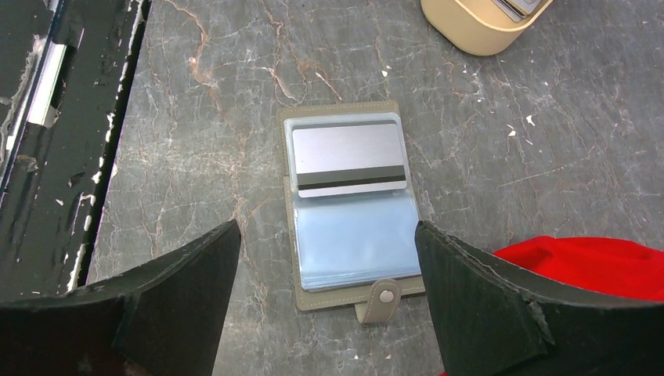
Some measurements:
Operator: Let me know the depth of the card holder located at (352, 235). Report lengths in cm. Return JSON.
Robot: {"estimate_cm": 25.1}
Operator: Let me know the depth of the point at (171, 48). Report lengths in cm. Return JSON.
Robot: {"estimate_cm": 28.2}
Operator: Let me know the depth of the point at (402, 352). Report lengths in cm. Return JSON.
Robot: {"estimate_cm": 24.9}
Operator: Let me know the depth of the point at (73, 111). Report lengths in cm. Return JSON.
Robot: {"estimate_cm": 25.8}
Operator: Let me know the depth of the point at (420, 321). Report lengths in cm. Return JSON.
Robot: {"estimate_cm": 25.6}
